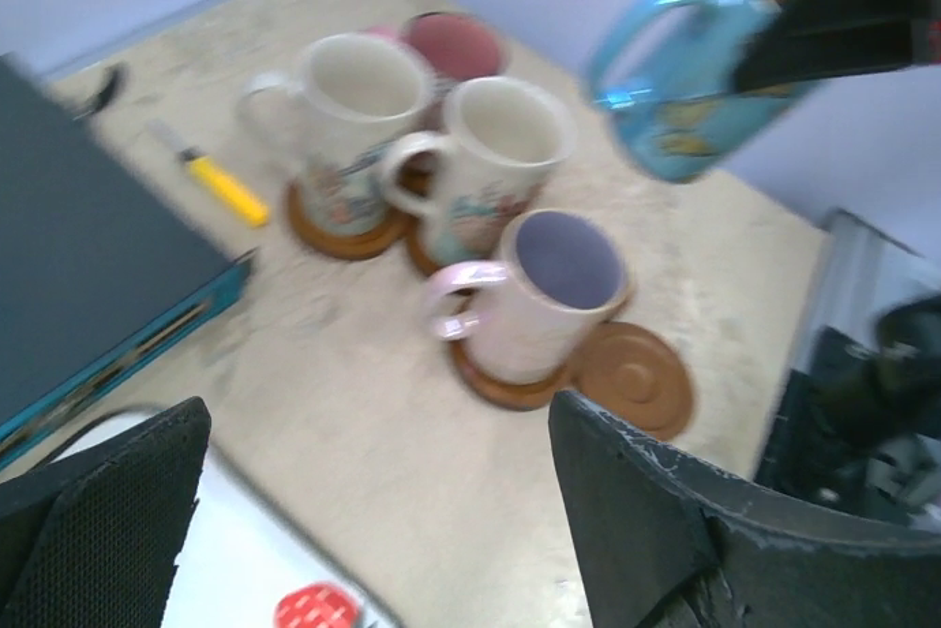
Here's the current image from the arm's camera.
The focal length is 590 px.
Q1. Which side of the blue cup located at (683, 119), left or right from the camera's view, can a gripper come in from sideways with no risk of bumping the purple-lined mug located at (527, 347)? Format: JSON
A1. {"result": "right"}

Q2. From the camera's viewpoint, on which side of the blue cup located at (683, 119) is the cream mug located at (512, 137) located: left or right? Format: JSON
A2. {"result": "left"}

